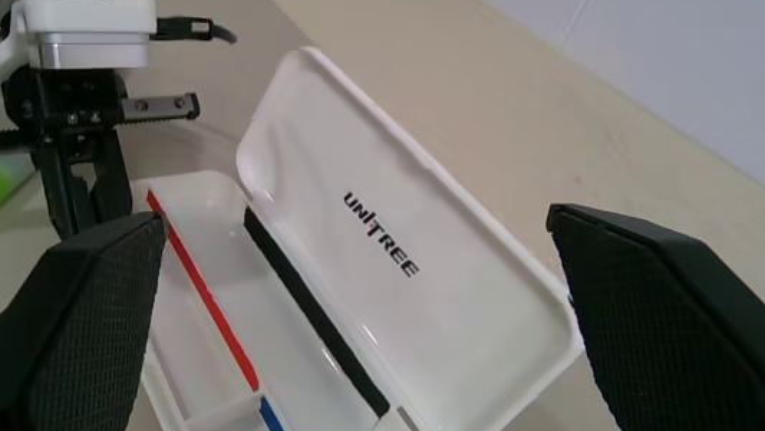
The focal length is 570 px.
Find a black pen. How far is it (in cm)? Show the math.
Position in the image: (307, 311)
Endpoints: (244, 214), (384, 414)
Size in the image = sqrt((384 - 244)^2 + (414 - 214)^2) = 244 px
Physical size: about 13.2 cm
Depth = focal length * physical size / size in the image = 570 * 13.2 / 244 = 30.8 cm
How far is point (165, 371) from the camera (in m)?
0.251
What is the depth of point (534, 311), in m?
0.213
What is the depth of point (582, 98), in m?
0.675
